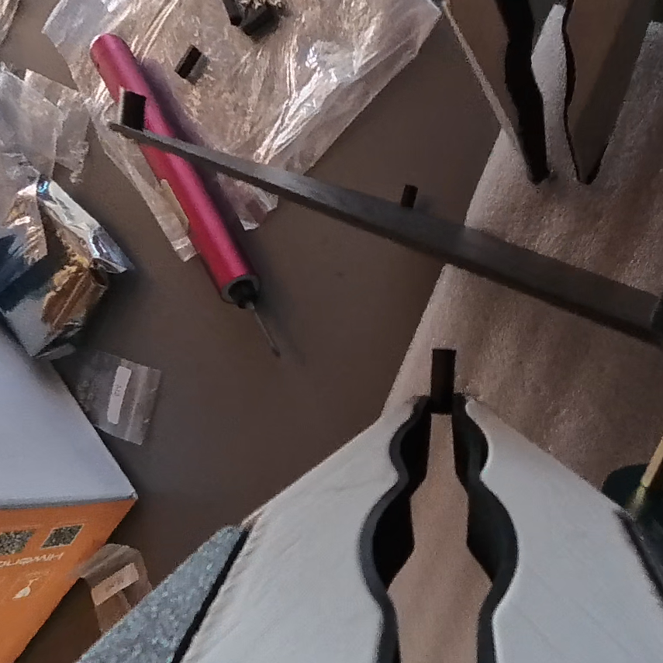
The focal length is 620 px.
Point (181, 136) or point (43, 537): which one is nearer the camera? -> point (43, 537)
Point (512, 27) or point (64, 81): which one is nearer the camera? -> point (512, 27)
Point (616, 382) or point (60, 99): which one is nearer the camera? -> point (616, 382)
How far from the camera would you say point (234, 508) is? Give it in mm. -> about 307 mm
Estimate, in the real 3D scene, the distance from point (234, 508) to point (60, 99). Give it in mm. -> about 256 mm
